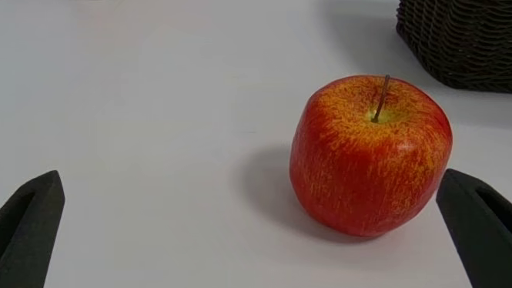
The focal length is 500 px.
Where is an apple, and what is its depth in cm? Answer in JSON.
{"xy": [369, 155], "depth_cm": 22.3}
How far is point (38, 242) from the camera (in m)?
0.10
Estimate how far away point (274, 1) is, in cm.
52.8
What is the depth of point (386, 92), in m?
0.24
